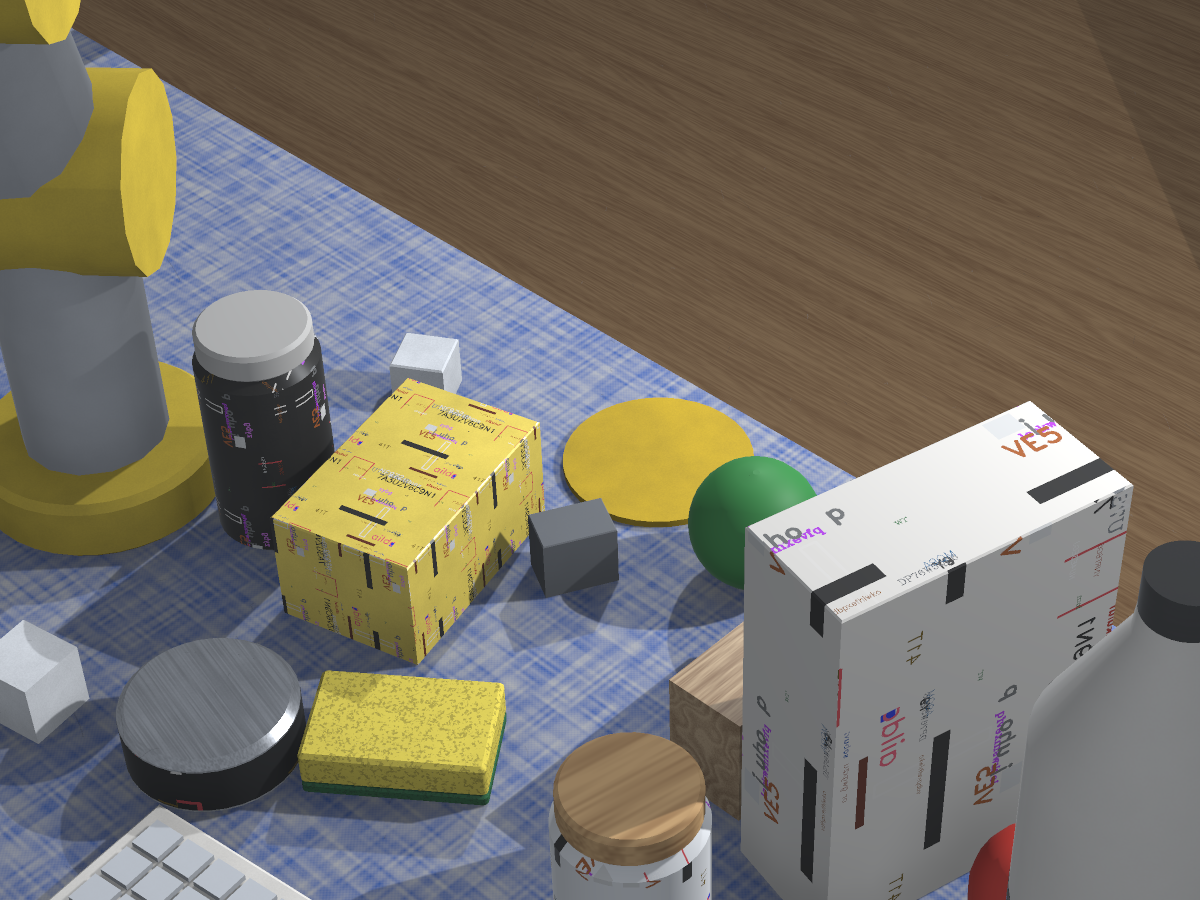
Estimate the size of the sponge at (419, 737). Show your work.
Real span ~ 9.0 cm
Endpoints: (305, 729), (500, 744)
Span in the image = sqrt((500 - 305)**2 + (744 - 729)**2) = 196 px
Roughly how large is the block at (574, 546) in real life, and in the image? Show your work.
Real span ~ 4.5 cm
Endpoints: (530, 557), (617, 537)
Span in the image = sqrt((617 - 530)**2 + (557 - 537)**2) = 89 px
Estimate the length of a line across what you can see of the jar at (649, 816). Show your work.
Real span ~ 6.4 cm
Endpoints: (549, 816), (711, 816)
Span in the image = 711 - 549 = 162 px
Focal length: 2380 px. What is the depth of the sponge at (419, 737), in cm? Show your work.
Distance from the camera = focal length * real span / span in the image = 2380 * 9.0 / 196 = 109.3 cm
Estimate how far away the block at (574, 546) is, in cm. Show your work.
Distance from the camera = focal length * real span / span in the image = 2380 * 4.5 / 89 = 120.3 cm
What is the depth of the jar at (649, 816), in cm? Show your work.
Distance from the camera = focal length * real span / span in the image = 2380 * 6.4 / 162 = 94.0 cm
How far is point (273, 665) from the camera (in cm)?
110.9
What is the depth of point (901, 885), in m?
1.022
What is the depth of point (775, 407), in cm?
229.4
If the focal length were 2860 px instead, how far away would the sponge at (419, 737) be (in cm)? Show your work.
Distance from the camera = focal length * real span / span in the image = 2860 * 9.0 / 196 = 131.3 cm
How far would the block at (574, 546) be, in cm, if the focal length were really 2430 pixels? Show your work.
Distance from the camera = focal length * real span / span in the image = 2430 * 4.5 / 89 = 122.9 cm
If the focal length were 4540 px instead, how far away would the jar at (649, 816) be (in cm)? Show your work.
Distance from the camera = focal length * real span / span in the image = 4540 * 6.4 / 162 = 179.4 cm
